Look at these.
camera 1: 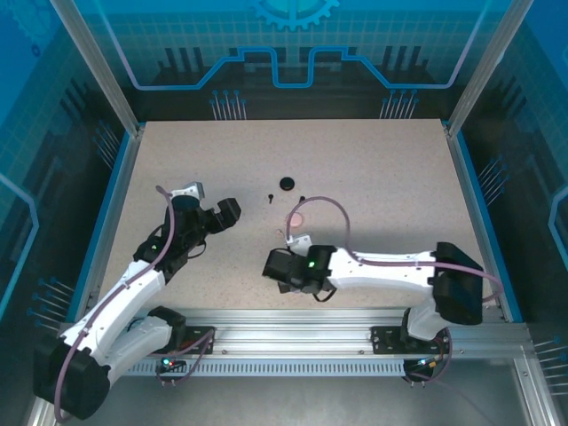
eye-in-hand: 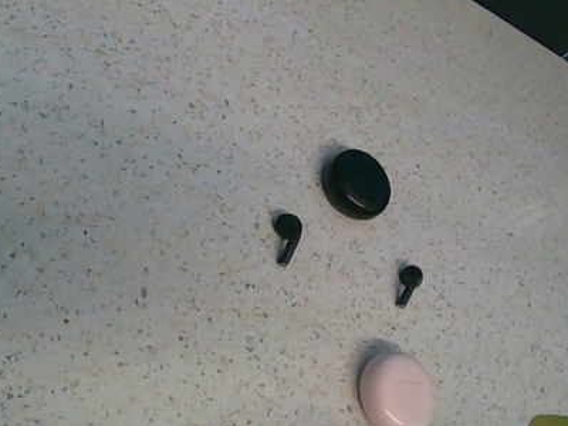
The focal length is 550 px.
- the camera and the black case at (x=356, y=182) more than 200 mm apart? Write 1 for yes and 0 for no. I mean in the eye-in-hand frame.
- 1
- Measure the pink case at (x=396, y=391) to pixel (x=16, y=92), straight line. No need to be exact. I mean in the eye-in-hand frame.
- about 262 mm
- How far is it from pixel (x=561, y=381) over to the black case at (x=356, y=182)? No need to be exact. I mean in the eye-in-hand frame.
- about 238 mm
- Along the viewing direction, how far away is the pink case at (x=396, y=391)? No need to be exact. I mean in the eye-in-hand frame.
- about 315 mm
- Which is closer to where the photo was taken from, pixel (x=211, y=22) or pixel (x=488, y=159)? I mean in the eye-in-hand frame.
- pixel (x=211, y=22)
